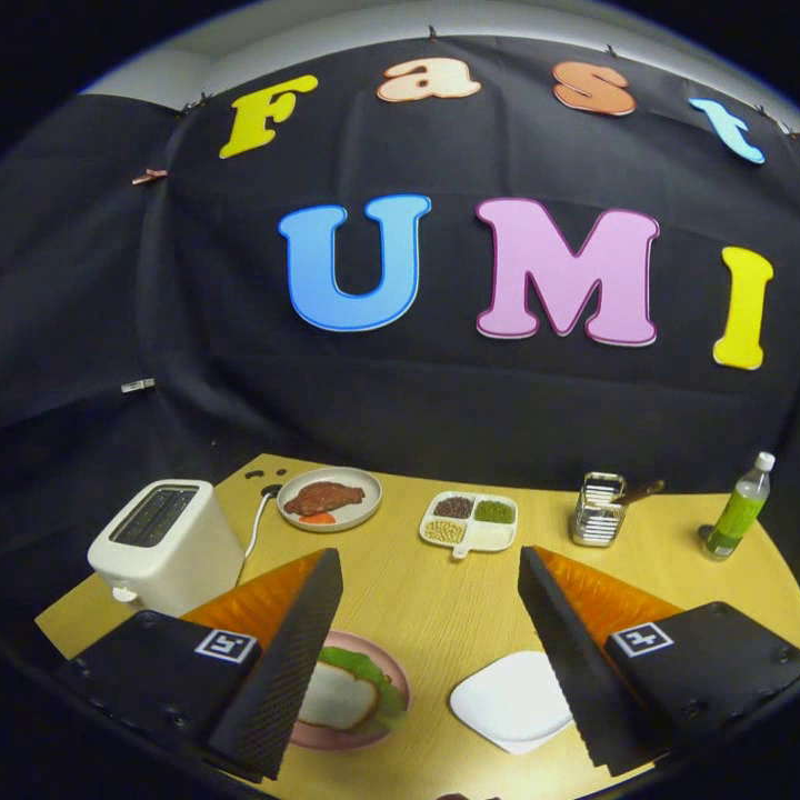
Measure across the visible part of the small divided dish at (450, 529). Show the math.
True span ≈ 15.7 cm
Edge pixels: (422, 519), (516, 532)
Span in pixels = √((516 − 422)² + (532 − 519)²) = 95 px
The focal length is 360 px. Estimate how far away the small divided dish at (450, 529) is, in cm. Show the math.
Distance from the camera = focal length × true span / span in pixels = 360 × 15.7 / 95 = 59.5 cm
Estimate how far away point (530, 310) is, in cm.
62.7
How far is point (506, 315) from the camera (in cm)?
63.8
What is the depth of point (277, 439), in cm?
89.7
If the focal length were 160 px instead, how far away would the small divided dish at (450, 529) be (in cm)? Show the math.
Distance from the camera = focal length × true span / span in pixels = 160 × 15.7 / 95 = 26.4 cm
